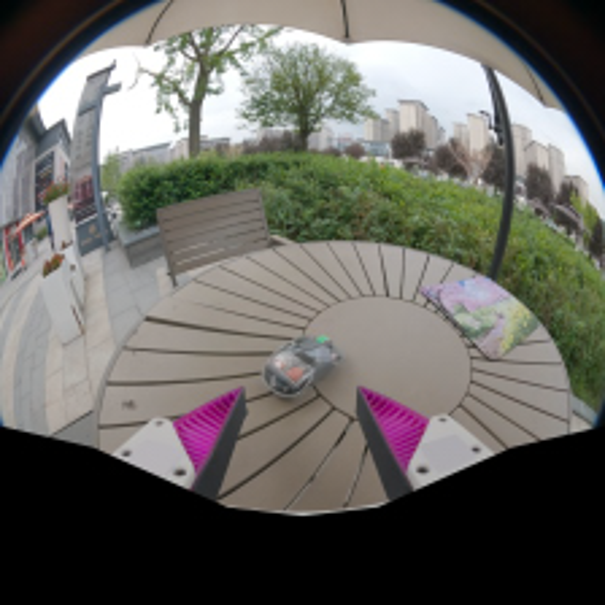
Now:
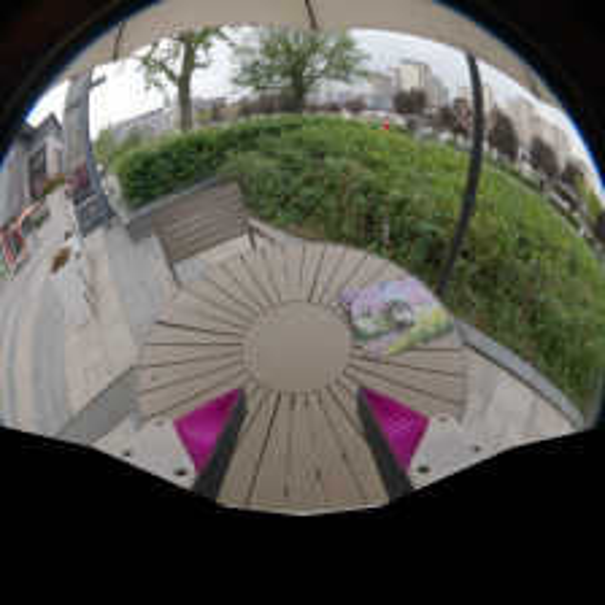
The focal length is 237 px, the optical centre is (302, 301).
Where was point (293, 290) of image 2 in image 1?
[360, 284]
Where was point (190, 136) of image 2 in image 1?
[198, 161]
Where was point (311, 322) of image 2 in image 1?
[402, 319]
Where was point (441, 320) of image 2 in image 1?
[526, 314]
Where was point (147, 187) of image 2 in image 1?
[150, 210]
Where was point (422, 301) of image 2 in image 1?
[503, 297]
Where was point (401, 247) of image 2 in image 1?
hidden
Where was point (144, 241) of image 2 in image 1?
[143, 266]
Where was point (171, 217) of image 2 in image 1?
[180, 216]
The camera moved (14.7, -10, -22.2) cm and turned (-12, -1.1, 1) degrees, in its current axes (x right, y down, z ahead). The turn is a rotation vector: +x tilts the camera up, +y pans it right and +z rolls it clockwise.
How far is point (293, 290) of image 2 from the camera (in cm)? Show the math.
Match in image 1: (360, 284)
Lens distortion: small
With the camera's turn undone = (360, 284) rotated by (12, 1.1, -1) degrees = (366, 231)
Disparity in x = 366 - 293 = 73 px
Pixels from centre = 366 - 302 = 64 px
Depth = (focal length × move right - pixels from centre × move ahead) / disparity = (237 × 14.7 - 64 × (-22.2)) / 73 = (3483.9 - (-1420.8)) / 73 = 4904.7 / 73 = 67.2 cm
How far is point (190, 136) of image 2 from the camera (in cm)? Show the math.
Match in image 1: (198, 161)
Lens distortion: too large to triangulate
Estimated depth ≈ 252.9 cm
